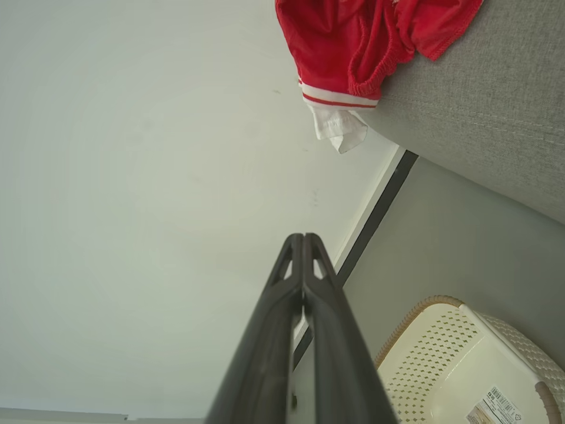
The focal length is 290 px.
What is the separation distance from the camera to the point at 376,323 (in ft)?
2.188

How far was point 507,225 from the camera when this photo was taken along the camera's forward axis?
1.428 ft

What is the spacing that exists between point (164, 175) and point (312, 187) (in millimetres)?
329

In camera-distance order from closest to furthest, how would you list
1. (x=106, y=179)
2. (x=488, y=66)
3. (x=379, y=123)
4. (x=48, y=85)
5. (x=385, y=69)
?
(x=488, y=66)
(x=385, y=69)
(x=379, y=123)
(x=48, y=85)
(x=106, y=179)

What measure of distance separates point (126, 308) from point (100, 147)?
43.8 centimetres

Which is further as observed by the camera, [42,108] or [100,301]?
[100,301]

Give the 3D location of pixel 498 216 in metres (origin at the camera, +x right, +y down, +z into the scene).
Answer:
(0.382, 0.006, 0.456)

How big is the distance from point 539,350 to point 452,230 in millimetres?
259

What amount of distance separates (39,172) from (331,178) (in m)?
0.607

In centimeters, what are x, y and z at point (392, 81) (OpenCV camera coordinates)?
(11.9, -14.0, 30.0)

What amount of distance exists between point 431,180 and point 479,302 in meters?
0.296

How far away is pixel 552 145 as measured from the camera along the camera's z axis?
5.92 inches

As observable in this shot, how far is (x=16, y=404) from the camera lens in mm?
905

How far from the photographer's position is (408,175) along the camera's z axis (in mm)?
703

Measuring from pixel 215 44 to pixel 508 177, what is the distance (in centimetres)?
52.7

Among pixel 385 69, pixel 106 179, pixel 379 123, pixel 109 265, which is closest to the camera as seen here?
pixel 385 69

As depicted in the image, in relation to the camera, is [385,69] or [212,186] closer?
[385,69]

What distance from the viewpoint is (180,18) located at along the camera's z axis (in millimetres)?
520

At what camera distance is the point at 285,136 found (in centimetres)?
63.0

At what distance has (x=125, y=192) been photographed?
64.9cm

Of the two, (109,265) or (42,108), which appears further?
(109,265)

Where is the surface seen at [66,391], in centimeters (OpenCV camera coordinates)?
(-70.6, 58.4, 91.9)

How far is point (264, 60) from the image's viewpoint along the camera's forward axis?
56.2cm
